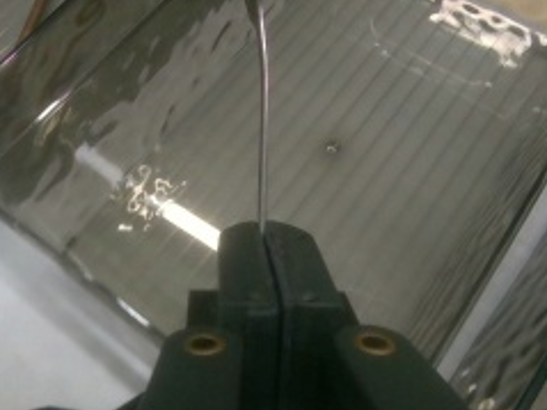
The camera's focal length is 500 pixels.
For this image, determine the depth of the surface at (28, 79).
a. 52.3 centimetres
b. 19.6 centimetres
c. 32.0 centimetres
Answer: b
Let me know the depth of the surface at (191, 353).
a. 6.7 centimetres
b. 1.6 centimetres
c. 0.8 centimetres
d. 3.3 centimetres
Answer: a
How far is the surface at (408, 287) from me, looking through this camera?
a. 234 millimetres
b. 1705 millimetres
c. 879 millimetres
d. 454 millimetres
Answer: a
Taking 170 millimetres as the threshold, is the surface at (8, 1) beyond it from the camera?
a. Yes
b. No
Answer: a
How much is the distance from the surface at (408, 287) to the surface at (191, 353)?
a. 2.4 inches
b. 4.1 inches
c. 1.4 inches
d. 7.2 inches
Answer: d
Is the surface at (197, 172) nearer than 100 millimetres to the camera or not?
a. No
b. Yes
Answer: a
